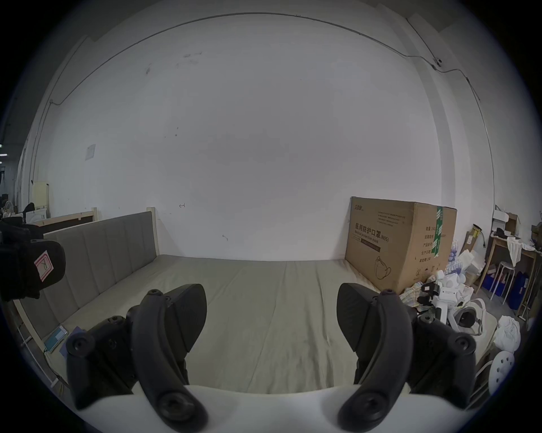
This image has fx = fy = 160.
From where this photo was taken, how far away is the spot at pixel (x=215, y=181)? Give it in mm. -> Close to 1049 mm.
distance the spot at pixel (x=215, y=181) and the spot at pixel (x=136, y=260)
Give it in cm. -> Roughly 77.0 cm in a straight line.
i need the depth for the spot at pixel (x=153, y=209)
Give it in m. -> It's about 1.030 m away.
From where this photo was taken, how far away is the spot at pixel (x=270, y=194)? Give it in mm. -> Close to 1082 mm.
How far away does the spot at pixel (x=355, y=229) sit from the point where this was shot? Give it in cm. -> Approximately 105.0 cm.
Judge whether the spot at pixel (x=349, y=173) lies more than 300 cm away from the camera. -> No
